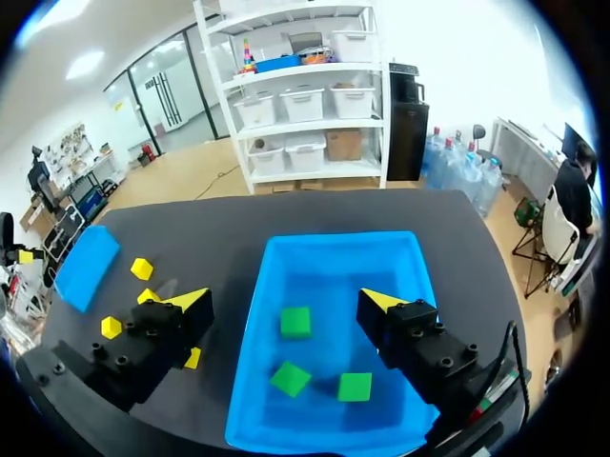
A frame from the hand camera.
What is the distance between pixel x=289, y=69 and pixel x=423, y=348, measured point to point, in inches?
54
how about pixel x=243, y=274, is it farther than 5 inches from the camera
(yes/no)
Yes
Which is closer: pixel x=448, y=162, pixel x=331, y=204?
pixel x=331, y=204
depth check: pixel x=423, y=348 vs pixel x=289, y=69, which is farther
pixel x=289, y=69
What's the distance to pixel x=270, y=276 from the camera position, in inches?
8
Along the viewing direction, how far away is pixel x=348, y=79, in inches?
52
